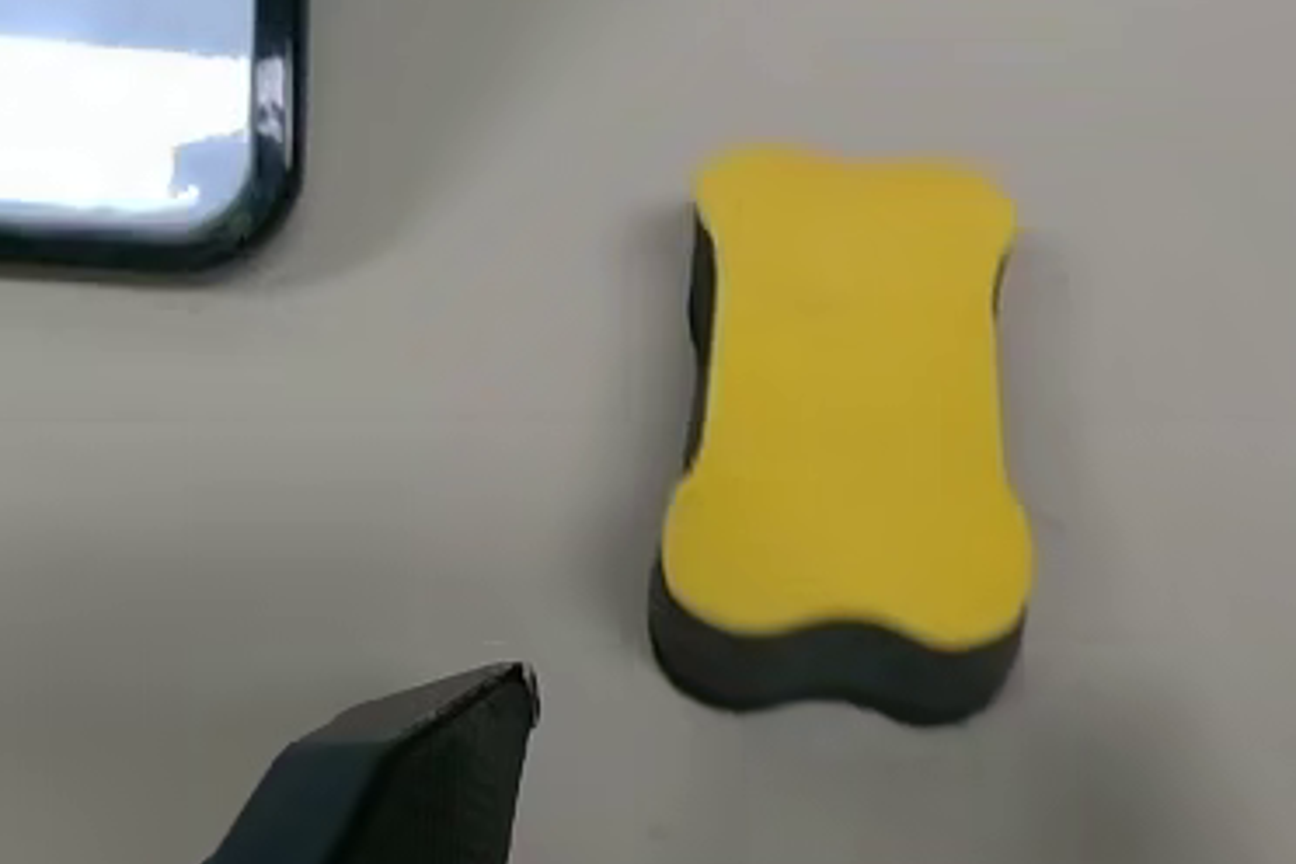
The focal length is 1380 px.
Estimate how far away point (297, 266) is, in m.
0.144
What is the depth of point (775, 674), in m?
0.128
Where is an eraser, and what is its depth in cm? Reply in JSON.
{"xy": [848, 433], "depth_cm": 12.9}
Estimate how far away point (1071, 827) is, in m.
0.133
